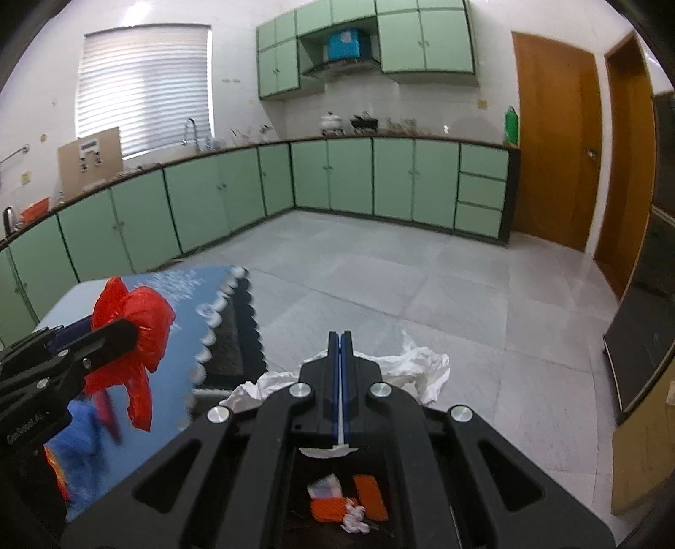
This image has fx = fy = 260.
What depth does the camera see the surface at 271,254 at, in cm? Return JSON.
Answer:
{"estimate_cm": 174.5}
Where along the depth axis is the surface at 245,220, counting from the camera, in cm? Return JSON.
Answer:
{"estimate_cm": 218.2}
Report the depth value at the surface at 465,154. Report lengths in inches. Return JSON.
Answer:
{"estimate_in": 61.4}
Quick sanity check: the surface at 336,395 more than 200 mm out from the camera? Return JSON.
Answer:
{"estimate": false}
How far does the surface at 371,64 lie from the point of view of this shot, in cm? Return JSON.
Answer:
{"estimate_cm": 172.1}
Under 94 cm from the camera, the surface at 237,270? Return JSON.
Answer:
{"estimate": true}
